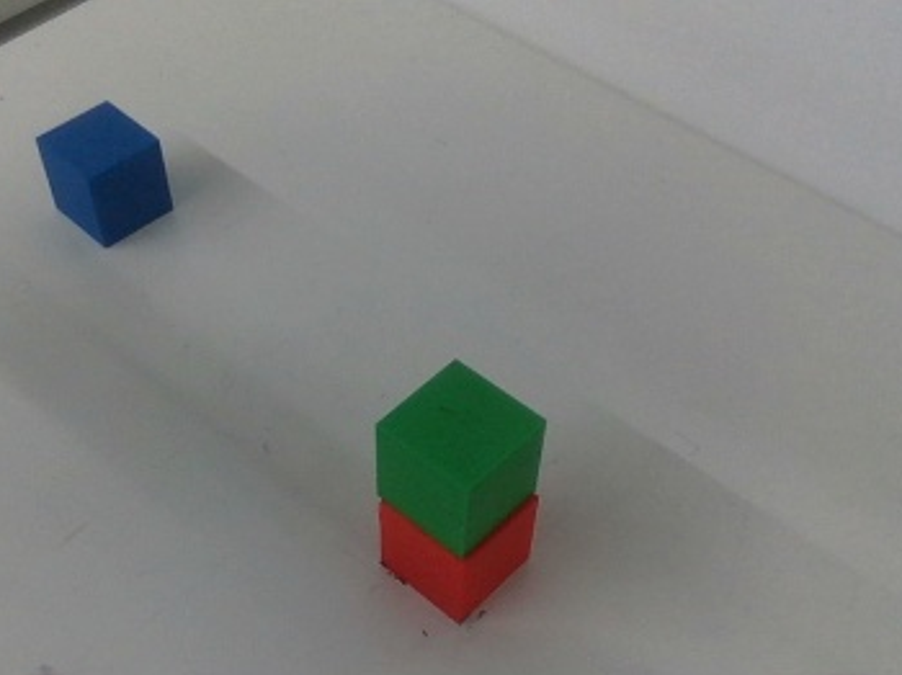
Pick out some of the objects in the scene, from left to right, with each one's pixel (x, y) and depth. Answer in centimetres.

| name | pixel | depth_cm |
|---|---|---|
| blue cube | [104, 171] | 63.5 |
| red cube | [457, 586] | 50.7 |
| green cube | [460, 454] | 45.5 |

